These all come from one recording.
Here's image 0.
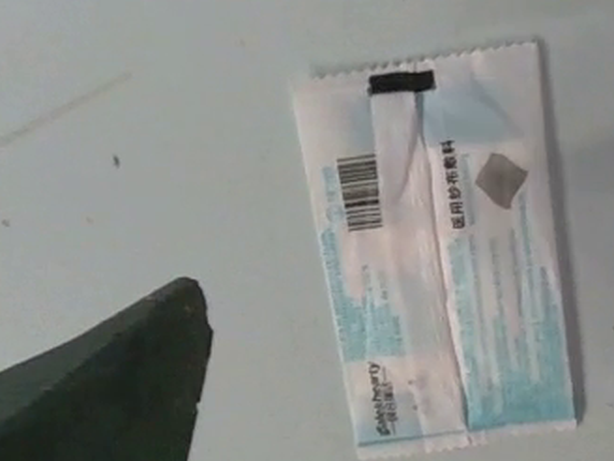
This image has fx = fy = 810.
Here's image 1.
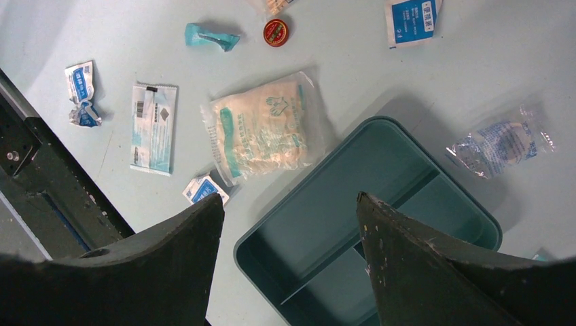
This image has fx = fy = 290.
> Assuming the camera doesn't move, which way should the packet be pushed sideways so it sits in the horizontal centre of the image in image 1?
right
